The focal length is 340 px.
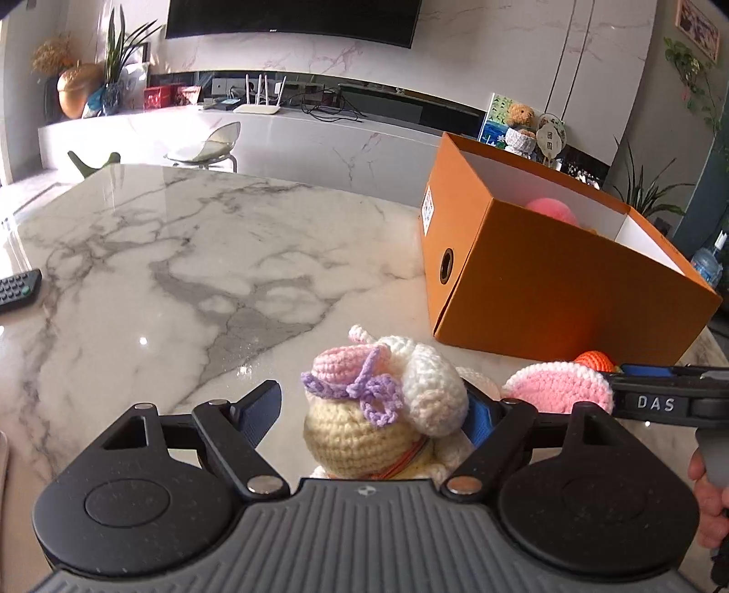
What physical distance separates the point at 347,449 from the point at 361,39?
153.3 centimetres

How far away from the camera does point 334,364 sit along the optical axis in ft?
0.383

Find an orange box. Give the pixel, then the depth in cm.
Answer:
(546,292), 21.2 cm

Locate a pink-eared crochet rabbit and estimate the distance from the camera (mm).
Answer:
(560, 385), 138 mm

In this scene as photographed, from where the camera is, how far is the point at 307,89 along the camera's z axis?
1.344m

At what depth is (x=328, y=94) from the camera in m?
1.391

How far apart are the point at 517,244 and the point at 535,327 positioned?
76 millimetres

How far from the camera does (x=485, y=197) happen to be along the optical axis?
0.188 metres

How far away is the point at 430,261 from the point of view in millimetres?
306

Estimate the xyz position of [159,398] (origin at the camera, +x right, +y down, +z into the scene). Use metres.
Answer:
(-0.123, 0.056, 0.170)

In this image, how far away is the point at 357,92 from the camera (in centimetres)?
138.2

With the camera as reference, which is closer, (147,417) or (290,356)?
(147,417)

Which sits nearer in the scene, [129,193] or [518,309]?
[518,309]

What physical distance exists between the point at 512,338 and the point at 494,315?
1.17 inches

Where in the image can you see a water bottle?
[708, 265]

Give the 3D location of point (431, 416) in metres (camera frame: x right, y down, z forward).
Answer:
(0.022, 0.037, 0.106)

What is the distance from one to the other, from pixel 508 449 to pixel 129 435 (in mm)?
101

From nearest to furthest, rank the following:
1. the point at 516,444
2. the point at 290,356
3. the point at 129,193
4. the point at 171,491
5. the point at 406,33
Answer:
the point at 171,491
the point at 516,444
the point at 290,356
the point at 129,193
the point at 406,33

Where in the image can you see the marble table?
[182,256]

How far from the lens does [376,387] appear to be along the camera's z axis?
11.1 centimetres

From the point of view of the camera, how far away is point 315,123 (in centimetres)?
124.4

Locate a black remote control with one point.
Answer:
(18, 288)

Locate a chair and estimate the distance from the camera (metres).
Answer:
[209, 146], 1.083 metres
